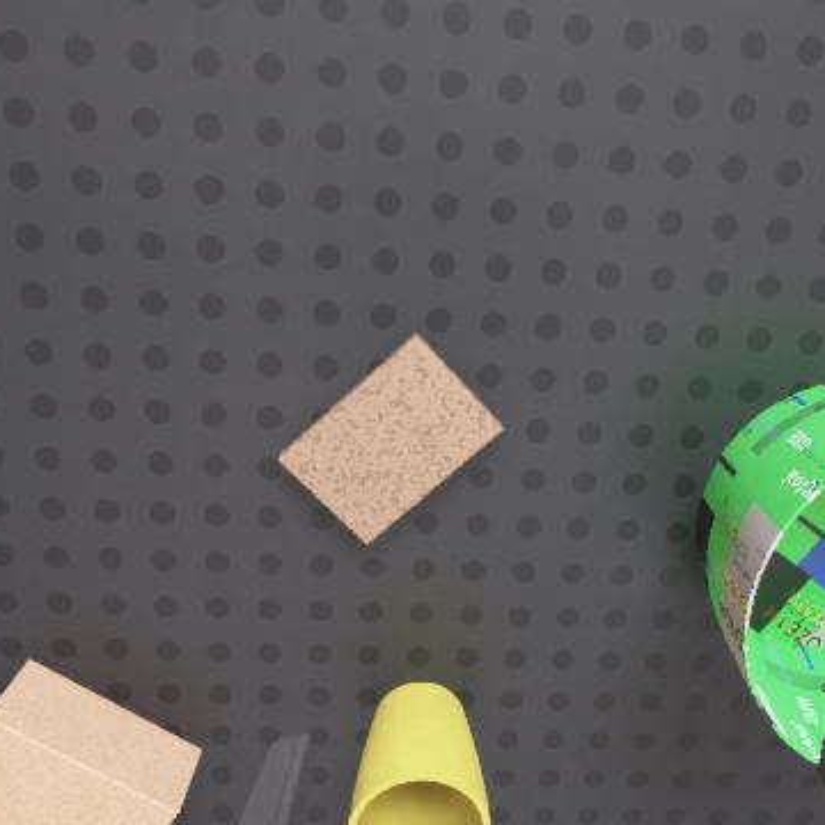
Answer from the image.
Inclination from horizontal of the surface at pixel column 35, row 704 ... 90°
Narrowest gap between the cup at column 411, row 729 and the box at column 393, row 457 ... 64 mm
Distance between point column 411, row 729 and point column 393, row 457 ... 97 mm
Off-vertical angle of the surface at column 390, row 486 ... 90°
